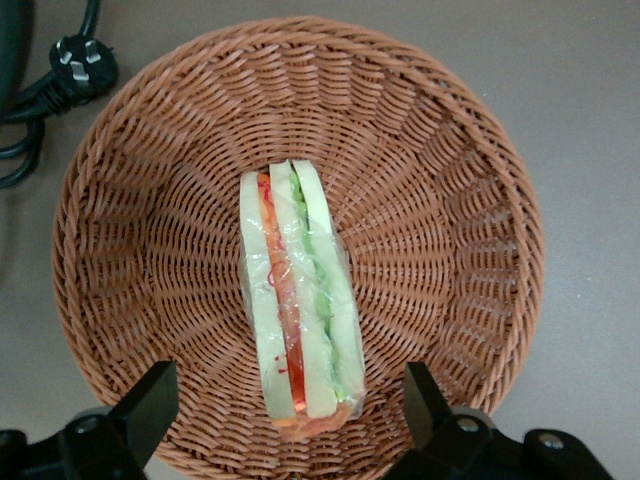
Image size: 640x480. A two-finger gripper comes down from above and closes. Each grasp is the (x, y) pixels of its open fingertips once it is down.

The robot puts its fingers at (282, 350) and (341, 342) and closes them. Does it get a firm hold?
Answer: No

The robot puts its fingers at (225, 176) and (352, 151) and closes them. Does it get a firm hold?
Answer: No

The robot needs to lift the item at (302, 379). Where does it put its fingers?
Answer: [[248, 352], [376, 340]]

